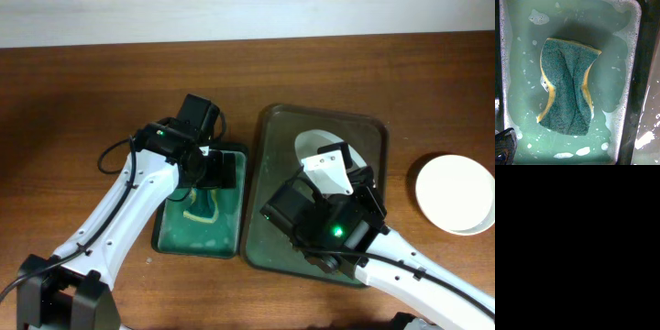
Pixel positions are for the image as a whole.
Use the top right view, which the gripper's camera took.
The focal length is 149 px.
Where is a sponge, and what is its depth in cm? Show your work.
Pixel: (567, 87)
Edge pixels: (560, 133), (572, 40)
Size in pixels = √((572 − 560)² + (133 − 40)²) = 94 px
Actual size ≈ 11.9 cm
Distance from the camera = focal length × actual size ÷ size in pixels = 149 × 11.9 ÷ 94 = 18.9 cm
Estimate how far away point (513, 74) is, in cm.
19.5
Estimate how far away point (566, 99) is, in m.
0.186
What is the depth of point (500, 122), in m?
0.204
